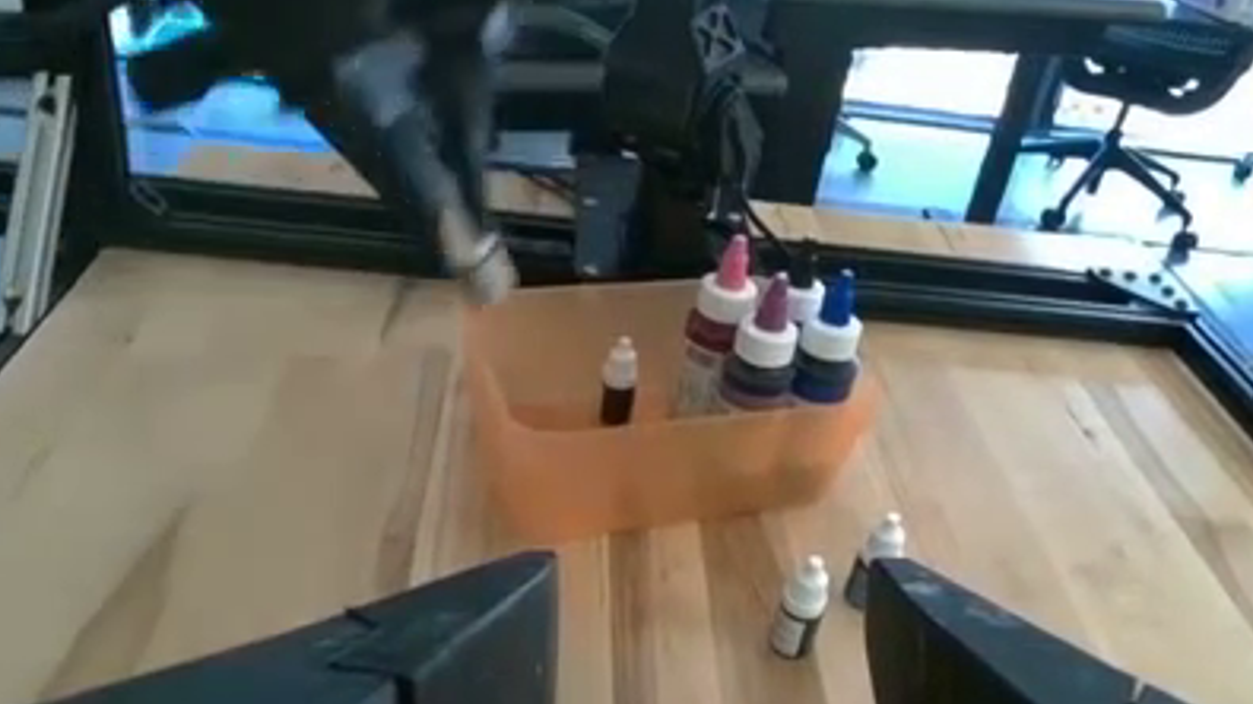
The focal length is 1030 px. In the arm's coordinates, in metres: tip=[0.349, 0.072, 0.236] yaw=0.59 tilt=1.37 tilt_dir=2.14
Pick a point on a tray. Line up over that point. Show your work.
Tray: at (674, 455)
Spot straight below the gripper: below the picture
Offset right in the picture ~ 0.025 m
Offset up in the picture ~ 0.302 m
Picture right, in the arm's axes = (cos(yaw), sin(yaw)) = (cos(0.59), sin(0.59)) = (0.831, 0.556)
Picture up, in the arm's axes = (-sin(yaw), cos(yaw)) = (-0.556, 0.831)
Move = offset right * picture right + offset up * picture up = 0.025 * (0.831, 0.556) + 0.302 * (-0.556, 0.831) = (-0.147, 0.265) m
New position = tip + move = (0.349, 0.072) + (-0.147, 0.265) = (0.202, 0.337) m
Length of the move = sqrt((-0.147)**2 + 0.265**2) = 0.303 m
Lined up before the move (within 0.02 m)? 0.303 >= 0.02, so no
